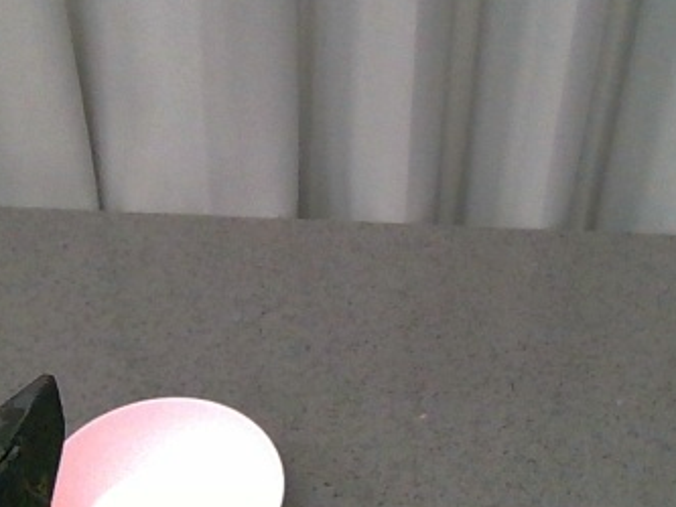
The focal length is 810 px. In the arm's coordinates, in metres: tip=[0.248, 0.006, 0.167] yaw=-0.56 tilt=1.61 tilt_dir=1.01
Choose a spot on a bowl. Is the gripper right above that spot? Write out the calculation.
Bowl: pixel (169, 489)
Going straight down, the gripper lands: below the image
Gap right in the image ≈ -0.093 m
Gap up in the image ≈ 0.244 m
Image right, in the arm's axes = (cos(yaw), sin(yaw)) = (cos(-0.56), sin(-0.56)) = (0.847, -0.531)
Image up, in the arm's axes = (-sin(yaw), cos(yaw)) = (0.531, 0.847)
Move = gap right × image right + gap up × image up = -0.093 × (0.847, -0.531) + 0.244 × (0.531, 0.847) = (0.051, 0.256) m
Goal = tip + move = (0.248, 0.006) + (0.051, 0.256) = (0.299, 0.262) m
Length of the move = √(0.051² + 0.256²) = 0.261 m
Lined up (within 0.02 m)? 0.261 ≥ 0.02, so no
